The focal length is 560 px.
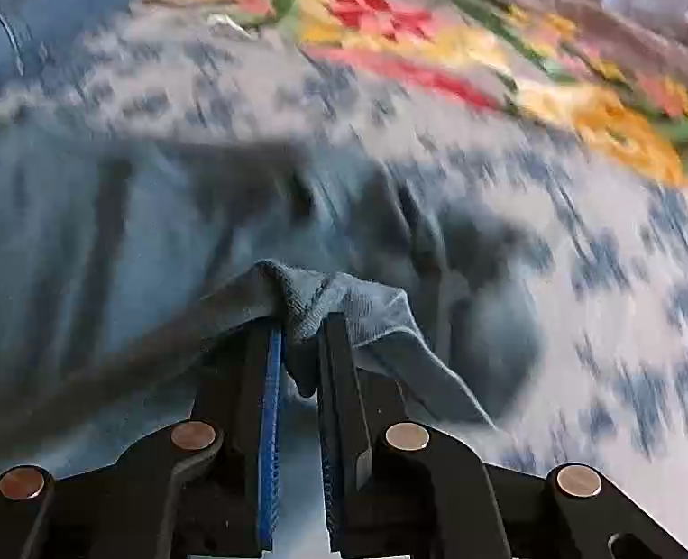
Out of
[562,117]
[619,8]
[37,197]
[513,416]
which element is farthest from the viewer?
[619,8]

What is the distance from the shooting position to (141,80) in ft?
1.043

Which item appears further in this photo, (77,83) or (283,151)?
(77,83)

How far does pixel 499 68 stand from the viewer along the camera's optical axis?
2.996ft

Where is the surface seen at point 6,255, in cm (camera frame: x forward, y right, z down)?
(21.5, -14.9, -0.6)

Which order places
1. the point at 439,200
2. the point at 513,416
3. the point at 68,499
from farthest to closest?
the point at 439,200
the point at 513,416
the point at 68,499

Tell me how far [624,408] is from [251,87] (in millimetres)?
273

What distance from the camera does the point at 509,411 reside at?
0.210 meters

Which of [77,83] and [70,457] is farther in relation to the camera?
[77,83]

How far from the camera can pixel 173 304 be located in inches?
8.30

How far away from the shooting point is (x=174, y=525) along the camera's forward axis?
0.065 meters

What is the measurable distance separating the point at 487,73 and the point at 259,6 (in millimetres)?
424

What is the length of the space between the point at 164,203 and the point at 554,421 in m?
0.193

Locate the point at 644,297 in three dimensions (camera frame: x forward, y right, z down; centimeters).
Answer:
(25.2, 15.1, 1.5)

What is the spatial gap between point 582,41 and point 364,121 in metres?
0.940

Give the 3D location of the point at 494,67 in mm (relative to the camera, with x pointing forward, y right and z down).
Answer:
(912, 274, -367)

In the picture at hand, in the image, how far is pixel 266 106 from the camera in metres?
0.312

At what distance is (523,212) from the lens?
11.02 inches

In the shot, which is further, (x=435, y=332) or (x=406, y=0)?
(x=406, y=0)

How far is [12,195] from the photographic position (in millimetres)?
235

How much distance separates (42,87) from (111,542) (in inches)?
12.59

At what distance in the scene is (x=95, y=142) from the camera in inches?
10.56

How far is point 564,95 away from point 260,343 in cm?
93.8
